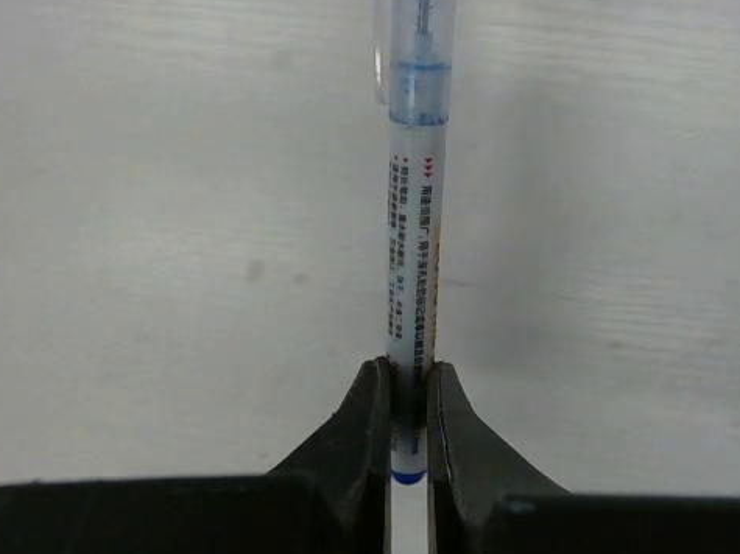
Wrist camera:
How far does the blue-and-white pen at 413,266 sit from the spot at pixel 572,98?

73 millimeters

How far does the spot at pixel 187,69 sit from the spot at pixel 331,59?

42 millimeters

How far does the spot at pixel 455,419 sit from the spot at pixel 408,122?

54 millimeters

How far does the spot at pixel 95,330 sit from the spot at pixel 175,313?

31 millimeters

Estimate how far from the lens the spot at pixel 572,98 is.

159 millimeters

